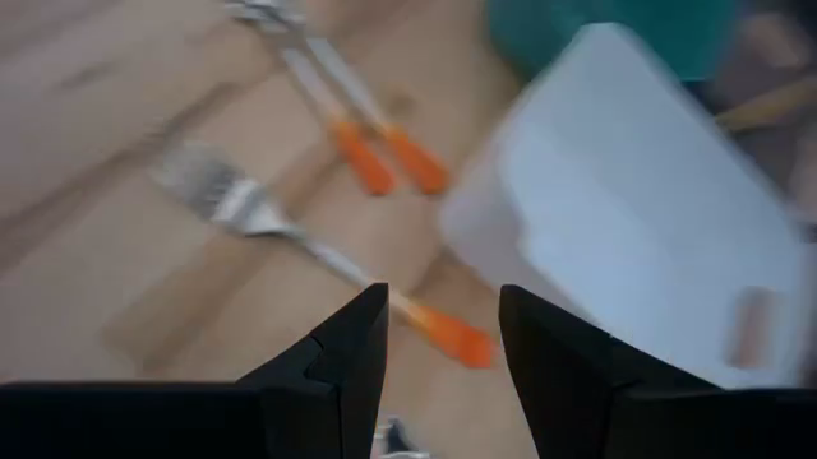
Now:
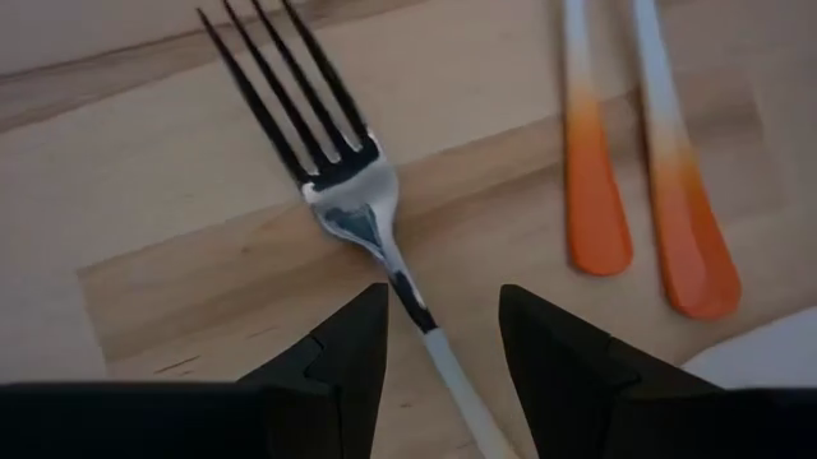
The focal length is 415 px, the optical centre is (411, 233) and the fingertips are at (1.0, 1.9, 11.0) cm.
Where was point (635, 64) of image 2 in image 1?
[345, 96]
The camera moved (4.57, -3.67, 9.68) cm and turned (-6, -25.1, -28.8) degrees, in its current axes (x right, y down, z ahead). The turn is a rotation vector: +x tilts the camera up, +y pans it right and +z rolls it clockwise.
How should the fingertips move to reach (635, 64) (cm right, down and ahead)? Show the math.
In image 1: (345, 96)
Lens distortion: small, but the point shifts too little to triangulate reliably
Depth ~ 12.3 cm
Right of the camera = (x - centre x) * depth / focal length = (635 - 411) * 12.3 / 415 = 6.6 cm
Down from the camera = (y - centre y) * depth / focal length = (64 - 233) * 12.3 / 415 = -5.0 cm
From the fingertips = (right, down, depth) - fingertips = (6.6, -5.0, 12.3) - (1.0, 1.9, 11.0) = (5.6, -6.9, 1.3) cm
Between the fingers? no
